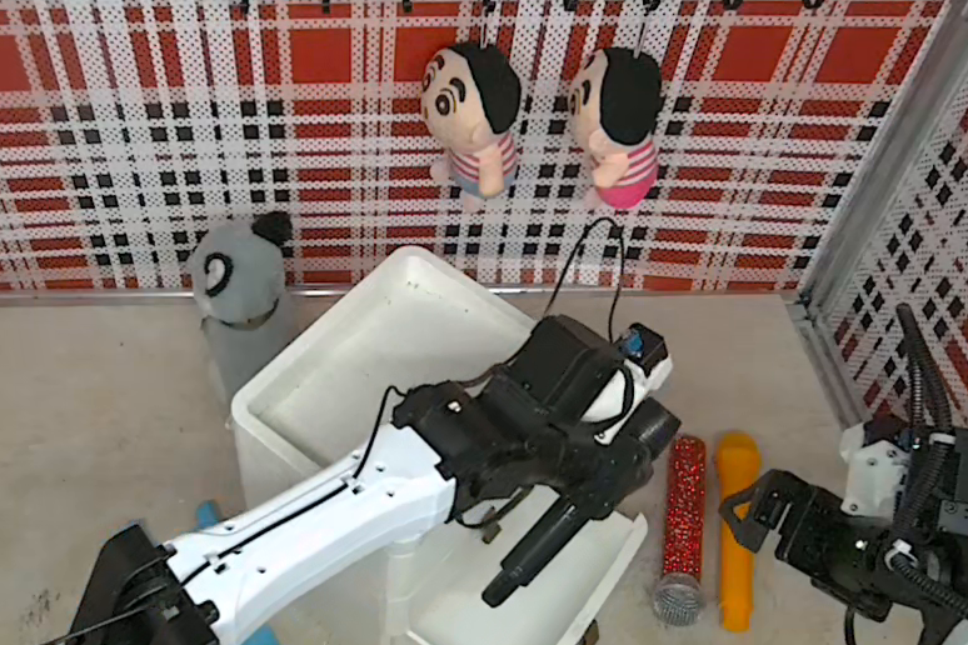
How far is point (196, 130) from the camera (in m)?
1.097
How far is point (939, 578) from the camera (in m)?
0.545
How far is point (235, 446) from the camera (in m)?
0.787
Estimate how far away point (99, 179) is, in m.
1.143
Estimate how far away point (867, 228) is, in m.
1.144
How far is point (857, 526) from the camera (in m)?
0.685
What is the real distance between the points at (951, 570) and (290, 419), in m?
0.491
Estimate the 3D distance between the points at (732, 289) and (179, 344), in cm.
76.2
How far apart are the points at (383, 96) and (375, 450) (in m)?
0.611
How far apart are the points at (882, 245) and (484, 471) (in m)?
0.833
